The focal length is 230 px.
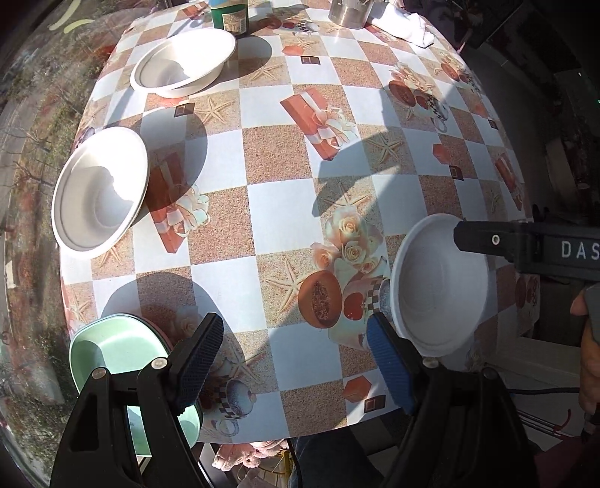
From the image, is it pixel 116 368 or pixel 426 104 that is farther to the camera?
pixel 426 104

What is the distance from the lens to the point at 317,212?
223 millimetres

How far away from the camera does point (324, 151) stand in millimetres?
230

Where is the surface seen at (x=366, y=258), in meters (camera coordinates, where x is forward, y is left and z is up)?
(0.225, -0.071, -0.003)

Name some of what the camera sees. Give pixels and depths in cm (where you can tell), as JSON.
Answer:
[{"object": "dark green glass jar", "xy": [230, 15]}, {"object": "shiny steel cup", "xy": [348, 12]}, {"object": "pale green shallow plate", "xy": [112, 349], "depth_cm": 17.4}]

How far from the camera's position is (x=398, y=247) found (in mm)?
230

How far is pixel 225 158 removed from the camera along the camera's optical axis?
0.713ft

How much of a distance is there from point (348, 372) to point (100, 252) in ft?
0.88

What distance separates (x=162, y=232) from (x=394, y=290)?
22.5 centimetres

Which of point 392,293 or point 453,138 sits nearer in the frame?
point 392,293

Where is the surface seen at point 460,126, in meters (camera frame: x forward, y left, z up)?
(0.262, -0.271, 0.210)

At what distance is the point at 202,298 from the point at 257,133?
17.7 centimetres

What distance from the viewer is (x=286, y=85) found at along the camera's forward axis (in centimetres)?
23.3

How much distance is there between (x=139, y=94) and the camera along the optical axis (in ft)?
0.68

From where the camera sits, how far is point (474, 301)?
202 mm

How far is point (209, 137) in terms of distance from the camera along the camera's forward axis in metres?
0.22

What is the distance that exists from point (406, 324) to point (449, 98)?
15.05 inches
